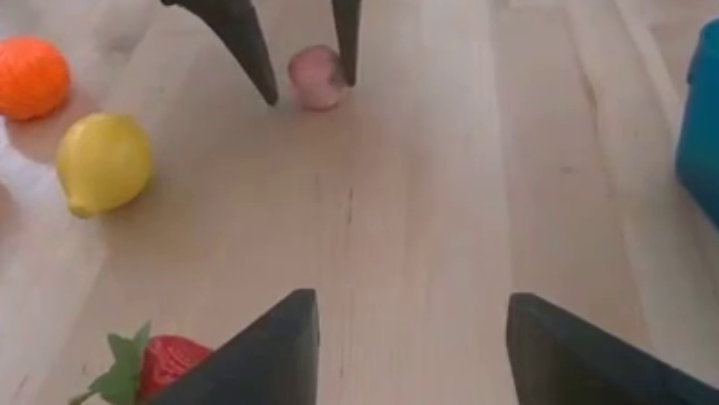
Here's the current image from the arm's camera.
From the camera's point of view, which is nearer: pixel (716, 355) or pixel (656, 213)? Pixel (716, 355).
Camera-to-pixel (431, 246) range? Approx. 266 mm.
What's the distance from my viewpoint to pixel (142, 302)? Approx. 258 mm.
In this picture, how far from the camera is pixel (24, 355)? Approx. 244 mm.
